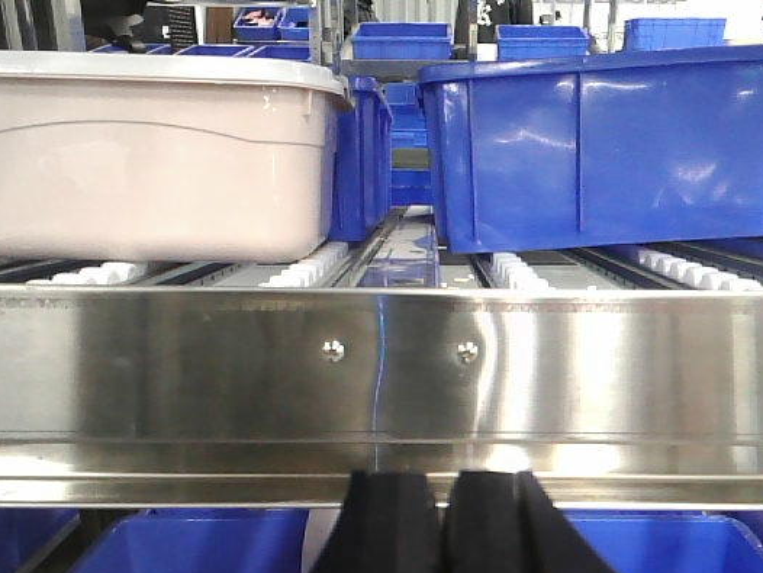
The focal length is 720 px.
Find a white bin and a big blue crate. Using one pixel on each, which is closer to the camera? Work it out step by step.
White bin: pixel (153, 153), depth ~ 52.3 cm
Big blue crate: pixel (653, 145), depth ~ 65.6 cm
Comparison: 52.3 < 65.6
Closer: white bin
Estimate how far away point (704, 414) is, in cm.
31.5
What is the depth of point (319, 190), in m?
0.59
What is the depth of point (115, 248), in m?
0.55
